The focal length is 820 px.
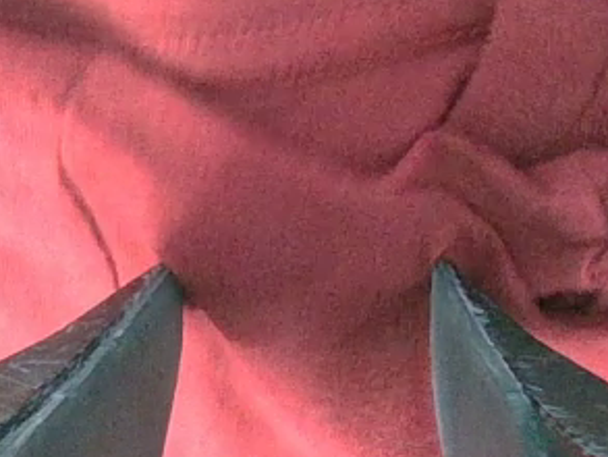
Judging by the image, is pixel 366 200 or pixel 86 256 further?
pixel 86 256

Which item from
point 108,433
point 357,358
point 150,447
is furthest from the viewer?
point 357,358

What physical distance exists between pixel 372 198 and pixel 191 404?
63mm

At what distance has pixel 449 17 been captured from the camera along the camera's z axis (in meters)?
0.124

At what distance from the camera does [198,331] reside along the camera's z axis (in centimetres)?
16.0

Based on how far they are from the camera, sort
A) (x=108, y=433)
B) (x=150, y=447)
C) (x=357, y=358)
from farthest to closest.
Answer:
(x=357, y=358)
(x=150, y=447)
(x=108, y=433)

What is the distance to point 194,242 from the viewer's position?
146mm

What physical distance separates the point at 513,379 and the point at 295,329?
63 mm

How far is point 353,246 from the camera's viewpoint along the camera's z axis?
0.142m

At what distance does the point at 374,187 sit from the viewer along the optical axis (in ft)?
0.453

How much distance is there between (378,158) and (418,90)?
0.046 ft

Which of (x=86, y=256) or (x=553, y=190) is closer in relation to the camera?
(x=553, y=190)

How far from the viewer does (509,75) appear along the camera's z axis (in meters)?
0.122

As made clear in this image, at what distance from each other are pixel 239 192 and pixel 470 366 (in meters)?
0.054

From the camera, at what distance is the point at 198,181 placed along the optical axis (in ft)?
0.462

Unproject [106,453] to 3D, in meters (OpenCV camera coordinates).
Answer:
(-0.025, 0.028, 0.104)

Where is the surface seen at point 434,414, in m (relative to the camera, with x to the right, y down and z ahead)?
(0.025, 0.035, 0.154)

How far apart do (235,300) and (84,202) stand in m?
0.033

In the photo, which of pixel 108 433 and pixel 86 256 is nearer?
pixel 108 433

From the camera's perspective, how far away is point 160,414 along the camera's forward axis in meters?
0.135

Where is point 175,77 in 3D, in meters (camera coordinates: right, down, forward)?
(-0.022, -0.026, 0.139)

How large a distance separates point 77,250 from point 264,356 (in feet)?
0.138

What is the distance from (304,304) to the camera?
147 mm
